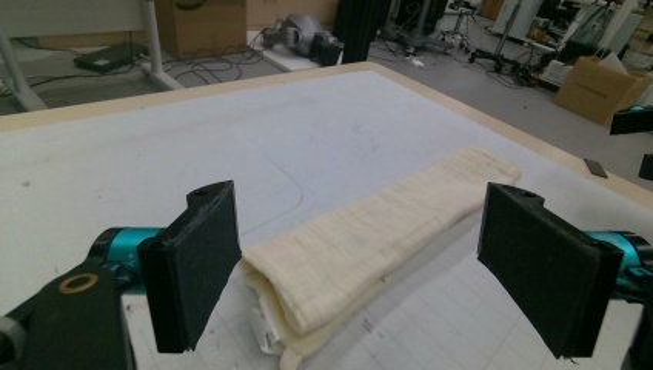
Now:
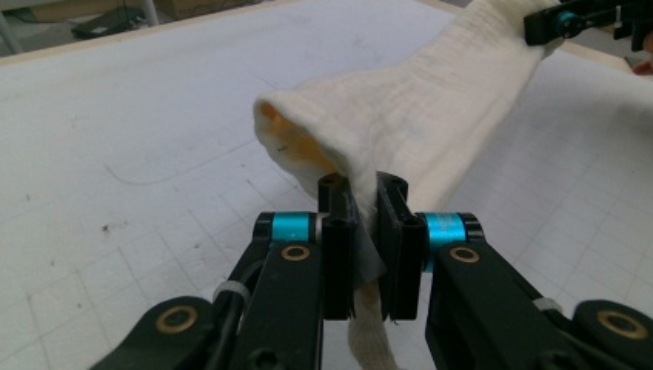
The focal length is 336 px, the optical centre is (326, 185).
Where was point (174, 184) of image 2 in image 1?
hidden
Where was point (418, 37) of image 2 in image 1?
[410, 127]
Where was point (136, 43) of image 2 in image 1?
[157, 112]
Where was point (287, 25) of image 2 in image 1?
[295, 105]
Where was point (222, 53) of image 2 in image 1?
[236, 129]
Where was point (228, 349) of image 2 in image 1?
on the gripper
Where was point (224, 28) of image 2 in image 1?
[238, 103]
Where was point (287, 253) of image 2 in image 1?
on the gripper
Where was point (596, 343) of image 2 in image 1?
on the gripper
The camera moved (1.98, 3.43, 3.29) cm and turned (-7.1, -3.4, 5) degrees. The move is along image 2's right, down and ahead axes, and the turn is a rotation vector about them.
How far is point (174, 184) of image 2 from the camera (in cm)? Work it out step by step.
Same point in image 1: hidden, so can't triangulate
Depth by eye ≈ 21.0 cm
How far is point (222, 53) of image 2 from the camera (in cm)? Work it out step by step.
Same point in image 1: (236, 129)
Lens distortion: small
Without the rotation = (236, 129) rotated by (7.1, 3.4, -5) degrees = (249, 94)
Shift in y = 94 − 53 = 41 px
Pixels from centre = 94 − 185 = -91 px
Depth = (focal length × move down − pixels from centre × move ahead) / shift = (336 × 3.43 − (-91) × 3.29) / 41 = (1152.48 − (-299.39)) / 41 = 1451.87 / 41 = 35.4 cm
